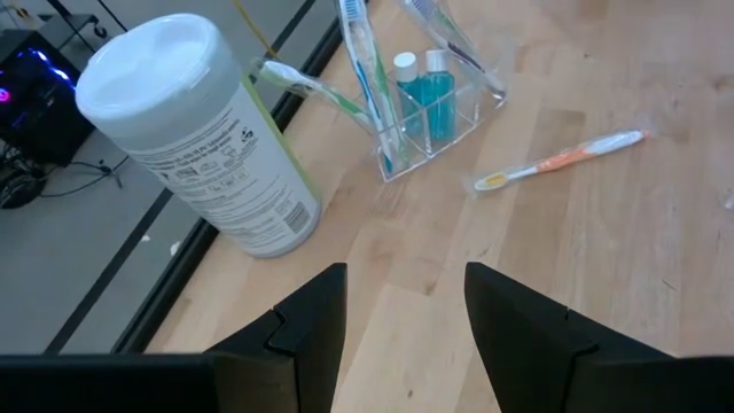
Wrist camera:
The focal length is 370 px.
jaw alignment to the white cap seen at x=406, y=62 (mm) ... right by 25 / up by 68
side shift to align with the toothbrush seen at x=594, y=148 (mm) ... right by 217
the white cap seen at x=406, y=62 forward distance from tips along the gripper's pointing direction (mm) ... 298
remaining stroke from the fingertips to the toothbrush seen at x=594, y=148 (mm) ... 278
